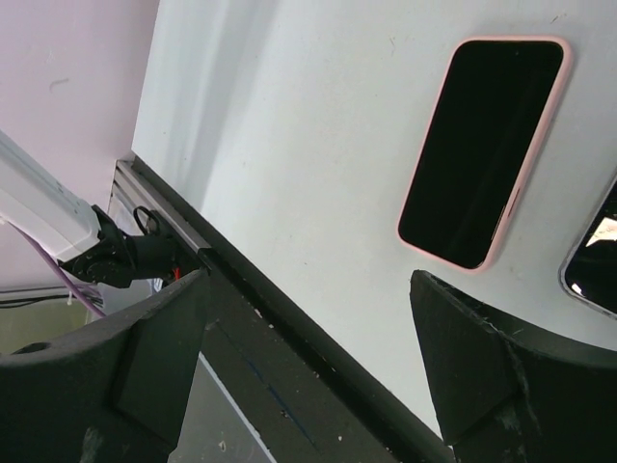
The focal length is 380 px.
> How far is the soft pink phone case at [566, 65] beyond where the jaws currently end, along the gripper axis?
13 centimeters
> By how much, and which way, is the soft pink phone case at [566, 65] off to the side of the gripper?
Right 15 centimeters
